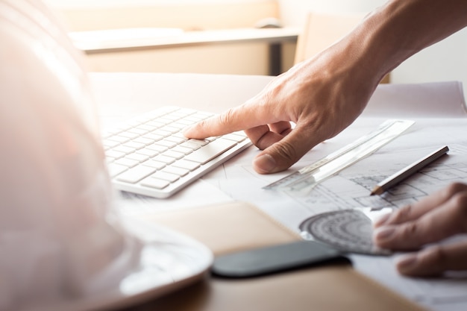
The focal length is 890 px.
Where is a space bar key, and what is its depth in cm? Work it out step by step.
Position in the image: (210, 151)
Endpoints: (185, 159), (233, 141)
Span in the image = sqrt((233 - 185)**2 + (159 - 141)**2) = 51 px
True span ~ 6.4 cm
Depth = focal length * true span / span in the image = 890 * 6.4 / 51 = 111.7 cm
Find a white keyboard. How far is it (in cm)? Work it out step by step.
Position in the image: (165, 152)
Endpoints: (107, 159), (248, 140)
Span in the image = sqrt((248 - 107)**2 + (159 - 140)**2) = 142 px
True span ~ 17.1 cm
Depth = focal length * true span / span in the image = 890 * 17.1 / 142 = 107.2 cm
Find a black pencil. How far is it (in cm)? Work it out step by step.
Position in the image: (408, 171)
Endpoints: (370, 194), (447, 148)
Span in the image = sqrt((447 - 370)**2 + (194 - 148)**2) = 90 px
True span ~ 10.0 cm
Depth = focal length * true span / span in the image = 890 * 10.0 / 90 = 98.9 cm
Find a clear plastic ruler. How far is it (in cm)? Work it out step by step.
Position in the image: (341, 157)
Endpoints: (266, 189), (414, 121)
Span in the image = sqrt((414 - 266)**2 + (189 - 121)**2) = 163 px
True span ~ 19.8 cm
Depth = focal length * true span / span in the image = 890 * 19.8 / 163 = 108.1 cm
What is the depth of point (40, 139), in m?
0.711
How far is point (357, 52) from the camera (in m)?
1.171
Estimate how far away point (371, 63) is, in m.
1.164
